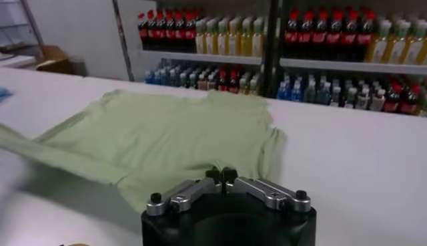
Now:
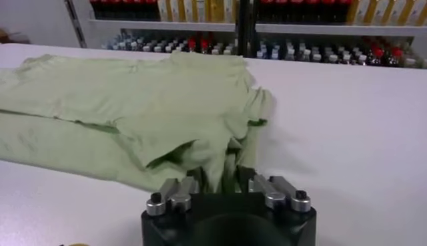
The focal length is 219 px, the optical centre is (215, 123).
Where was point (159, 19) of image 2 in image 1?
[196, 52]
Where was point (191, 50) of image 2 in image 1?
[221, 78]
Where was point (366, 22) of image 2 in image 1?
[384, 61]
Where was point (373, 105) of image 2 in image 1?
[363, 146]
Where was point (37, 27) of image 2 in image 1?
[92, 51]
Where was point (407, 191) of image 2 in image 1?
[371, 211]
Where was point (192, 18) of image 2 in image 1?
[224, 52]
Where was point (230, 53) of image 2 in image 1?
[256, 83]
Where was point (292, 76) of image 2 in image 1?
[303, 117]
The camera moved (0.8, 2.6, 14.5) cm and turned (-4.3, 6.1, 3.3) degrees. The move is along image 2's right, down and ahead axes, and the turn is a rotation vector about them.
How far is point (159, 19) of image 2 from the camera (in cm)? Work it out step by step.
Same point in image 1: (196, 52)
Lens distortion: small
Corrected for the turn = (196, 52) rotated by (4.3, -6.1, -3.3) degrees = (167, 34)
Shift in y = 34 - 19 = 15 px
Pixels from centre = 34 - 123 = -89 px
Depth = (focal length × move down - pixels from centre × move ahead) / shift = (219 × 2.6 - (-89) × 14.5) / 15 = (569.4 - (-1290.5)) / 15 = 1859.9 / 15 = 124.0 cm
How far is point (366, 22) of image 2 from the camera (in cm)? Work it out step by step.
Same point in image 1: (384, 61)
Lens distortion: small
Corrected for the turn = (384, 61) rotated by (4.3, -6.1, -3.3) degrees = (349, 39)
Shift in x = 349 - 366 = -17 px
Pixels from centre = 349 - 215 = 134 px
Depth = (focal length × move right - pixels from centre × move ahead) / shift = (219 × 0.8 - 134 × 14.5) / (-17) = (175.2 - 1943) / (-17) = -1767.8 / (-17) = 104.0 cm
